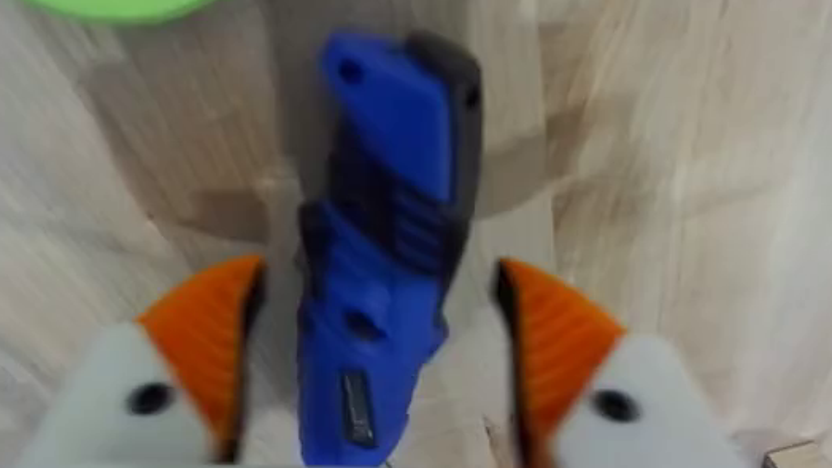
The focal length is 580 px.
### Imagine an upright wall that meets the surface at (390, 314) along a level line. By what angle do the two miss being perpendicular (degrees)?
15 deg

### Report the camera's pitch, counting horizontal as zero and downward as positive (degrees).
50 deg

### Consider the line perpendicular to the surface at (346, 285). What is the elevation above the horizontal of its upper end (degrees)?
51 deg

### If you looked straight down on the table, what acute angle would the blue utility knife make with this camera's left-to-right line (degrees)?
80 deg

